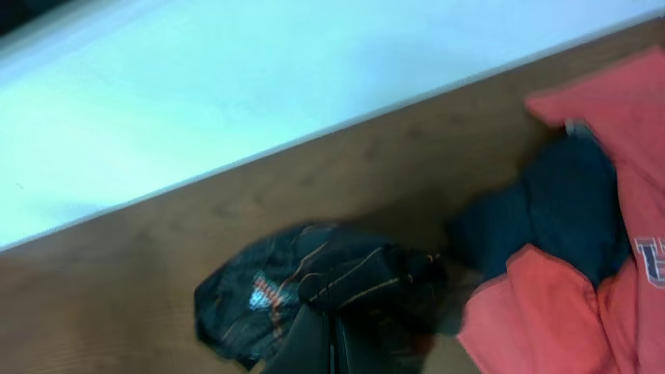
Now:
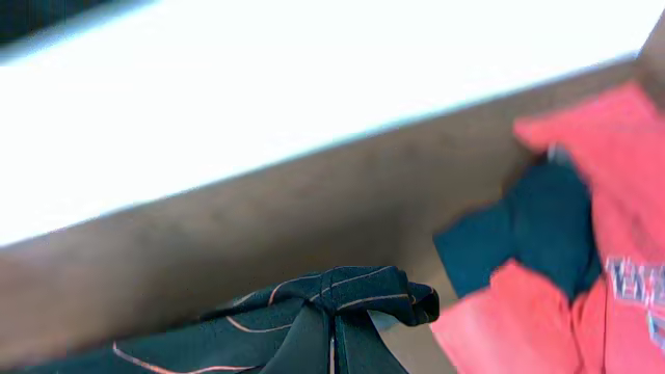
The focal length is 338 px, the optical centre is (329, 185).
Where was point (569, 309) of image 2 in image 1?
[595, 295]
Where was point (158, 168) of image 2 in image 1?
[153, 164]
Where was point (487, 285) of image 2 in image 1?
[504, 272]
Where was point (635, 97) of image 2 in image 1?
[662, 58]
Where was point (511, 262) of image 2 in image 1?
[528, 246]
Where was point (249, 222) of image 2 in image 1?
[251, 215]
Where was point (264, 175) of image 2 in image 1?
[264, 165]
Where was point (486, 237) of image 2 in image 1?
[501, 220]
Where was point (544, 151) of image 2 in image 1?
[562, 124]
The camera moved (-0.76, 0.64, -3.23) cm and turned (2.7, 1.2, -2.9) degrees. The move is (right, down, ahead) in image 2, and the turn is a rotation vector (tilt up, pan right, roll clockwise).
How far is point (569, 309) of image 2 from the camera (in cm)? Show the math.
Same point in image 1: (595, 295)
Lens distortion: small
With the camera's turn undone = (595, 295) rotated by (-2.7, -1.2, 2.9) degrees = (582, 324)
Parallax in y = 324 − 309 = 15 px
Pixels from centre = 324 − 185 = 139 px
Depth = (focal length × move down − pixels from centre × move ahead) ÷ parallax = (338 × 0.64 − 139 × (-3.23)) ÷ 15 = (216.32 − (-448.97)) ÷ 15 = 665.29 ÷ 15 = 44.4 cm
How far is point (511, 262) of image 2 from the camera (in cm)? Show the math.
Same point in image 1: (528, 246)
Lens distortion: small
With the camera's turn undone = (528, 246) rotated by (-2.7, -1.2, 2.9) degrees = (517, 272)
Parallax in y = 272 − 262 = 10 px
Pixels from centre = 272 − 185 = 87 px
Depth = (focal length × move down − pixels from centre × move ahead) ÷ parallax = (338 × 0.64 − 87 × (-3.23)) ÷ 10 = (216.32 − (-281.01)) ÷ 10 = 497.33 ÷ 10 = 49.7 cm
